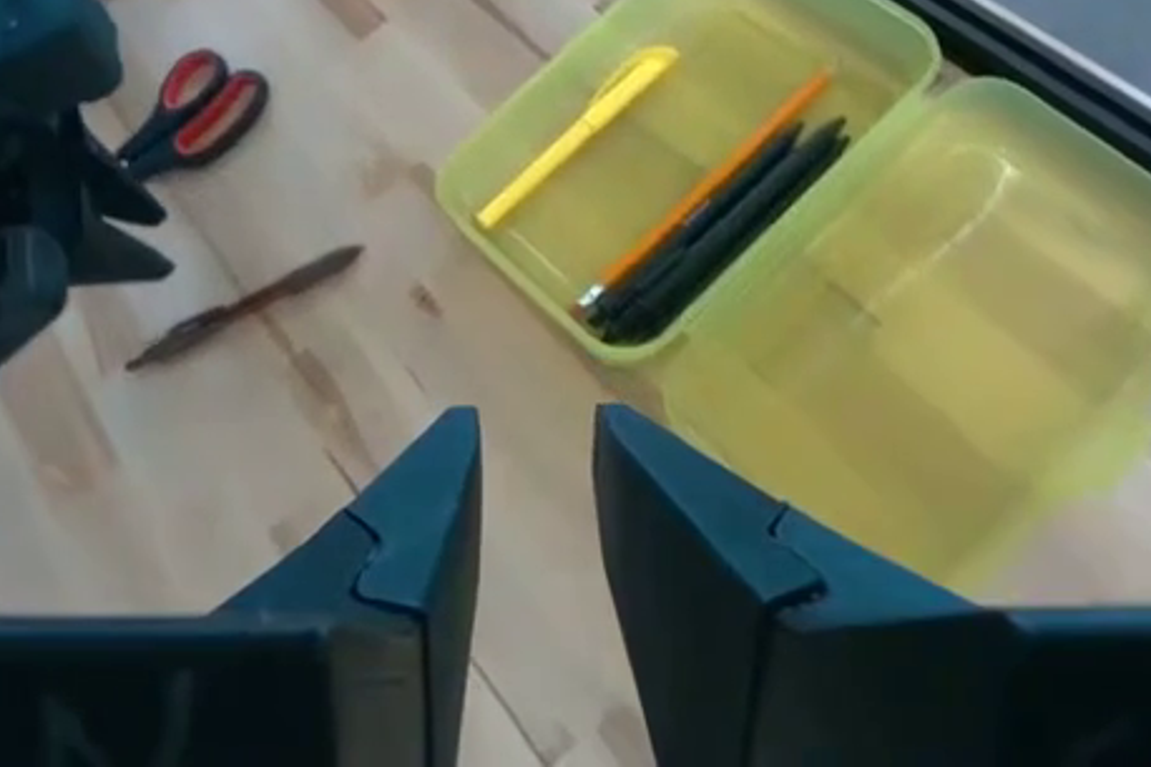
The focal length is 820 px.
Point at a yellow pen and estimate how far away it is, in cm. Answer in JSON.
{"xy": [644, 66], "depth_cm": 42.3}
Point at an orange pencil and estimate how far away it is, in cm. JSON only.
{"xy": [795, 104], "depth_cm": 40.2}
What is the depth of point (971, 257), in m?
0.360
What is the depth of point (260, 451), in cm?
40.1
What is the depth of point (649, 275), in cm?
37.9
